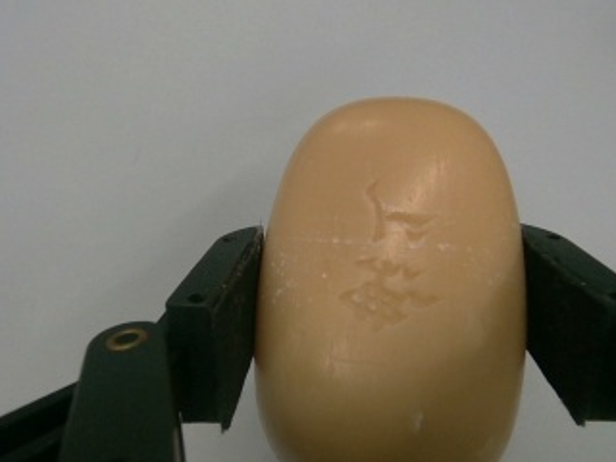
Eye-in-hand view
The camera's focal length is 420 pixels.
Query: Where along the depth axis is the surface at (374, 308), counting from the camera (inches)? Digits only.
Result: 2.9
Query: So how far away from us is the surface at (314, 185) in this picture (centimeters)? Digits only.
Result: 8.8
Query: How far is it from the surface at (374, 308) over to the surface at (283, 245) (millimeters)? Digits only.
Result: 23
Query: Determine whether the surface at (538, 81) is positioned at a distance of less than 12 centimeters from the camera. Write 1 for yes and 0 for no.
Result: 0
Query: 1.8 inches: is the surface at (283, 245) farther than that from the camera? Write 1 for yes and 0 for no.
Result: 1
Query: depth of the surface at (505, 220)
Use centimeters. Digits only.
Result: 8.3
